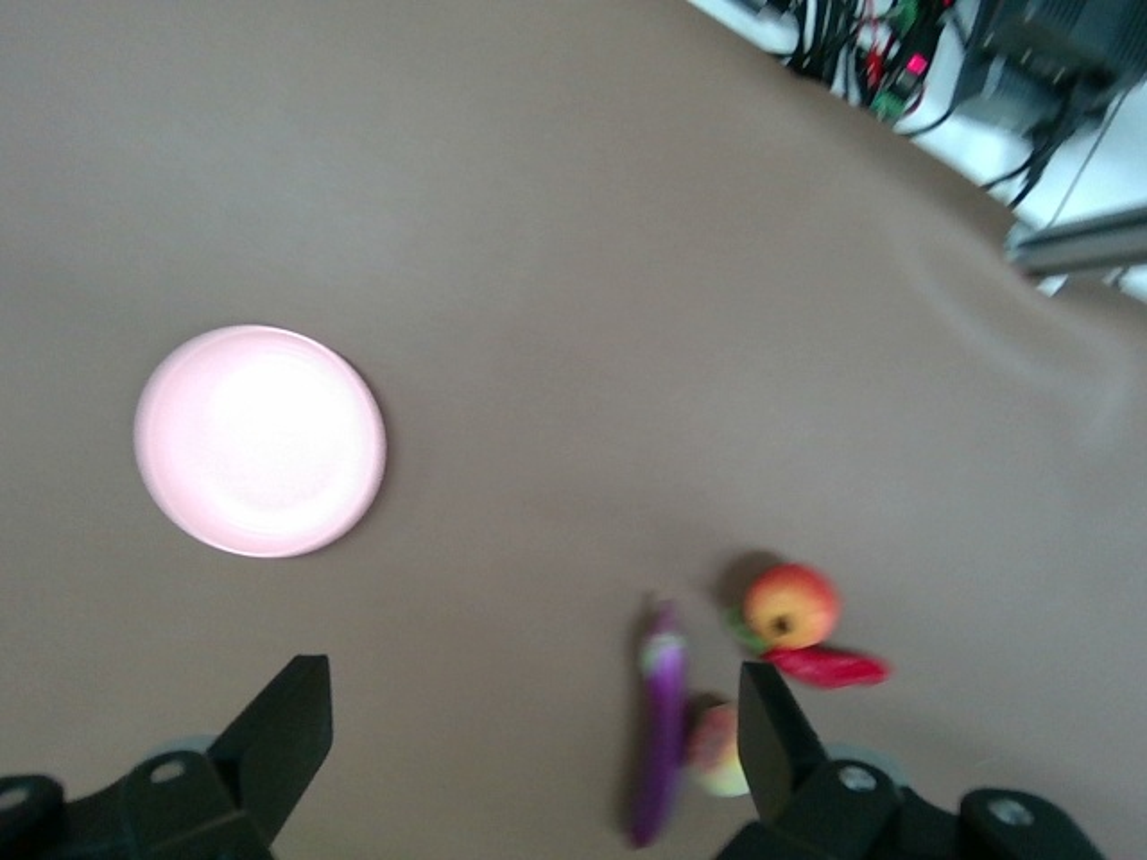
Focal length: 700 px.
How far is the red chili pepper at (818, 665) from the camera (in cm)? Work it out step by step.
Actual size ≈ 12.4 cm
Opposite edges: (762, 655), (885, 678)
Size in the image = √((885 − 762)² + (678 − 655)²) = 125 px
Depth = focal length × actual size / size in the image = 700 × 12.4 / 125 = 69.4 cm
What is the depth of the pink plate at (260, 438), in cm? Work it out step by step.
Actual size ≈ 20.4 cm
Opposite edges: (135, 441), (384, 441)
Size in the image = 384 − 135 = 249 px
Depth = focal length × actual size / size in the image = 700 × 20.4 / 249 = 57.3 cm
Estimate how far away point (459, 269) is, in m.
0.61
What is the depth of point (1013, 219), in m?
0.66
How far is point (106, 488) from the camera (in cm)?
60.1
